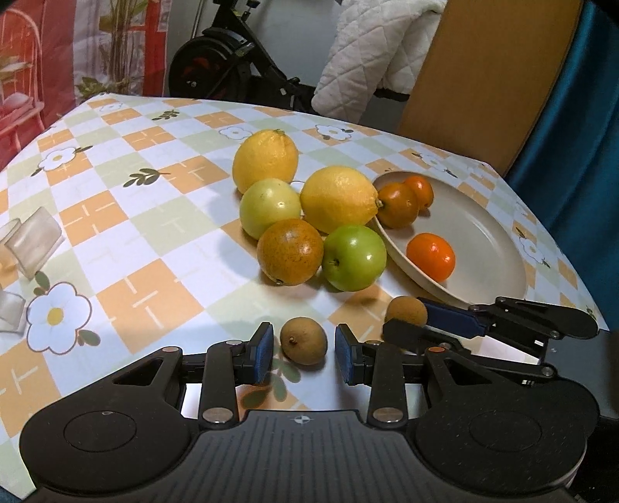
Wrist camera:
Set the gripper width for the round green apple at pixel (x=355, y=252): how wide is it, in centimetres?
4.4cm

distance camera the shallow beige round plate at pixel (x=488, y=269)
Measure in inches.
10.3in

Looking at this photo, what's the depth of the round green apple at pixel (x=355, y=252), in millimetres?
183mm

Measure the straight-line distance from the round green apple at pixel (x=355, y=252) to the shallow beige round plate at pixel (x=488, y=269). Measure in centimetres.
18.1cm

